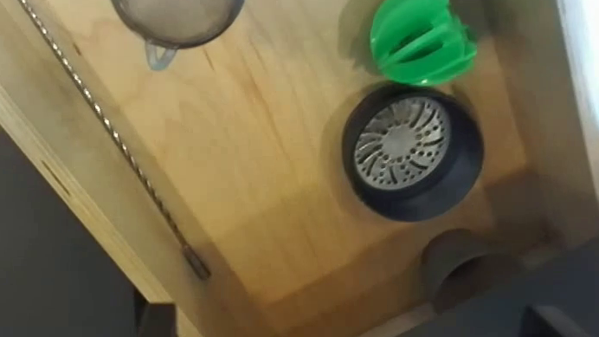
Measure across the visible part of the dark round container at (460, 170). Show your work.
True size ~ 9.5 cm
Edges: (342, 146), (482, 163)
Apparent size = sqrt((482 - 342)**2 + (163 - 146)**2) = 141 px
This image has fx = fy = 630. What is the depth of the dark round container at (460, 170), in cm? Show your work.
Distance = focal length * true size / apparent size = 630 * 9.5 / 141 = 42.4 cm
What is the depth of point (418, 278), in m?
0.508
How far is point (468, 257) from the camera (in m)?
0.466
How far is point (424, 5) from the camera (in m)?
0.343
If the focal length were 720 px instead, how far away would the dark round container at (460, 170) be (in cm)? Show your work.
Distance = focal length * true size / apparent size = 720 * 9.5 / 141 = 48.5 cm
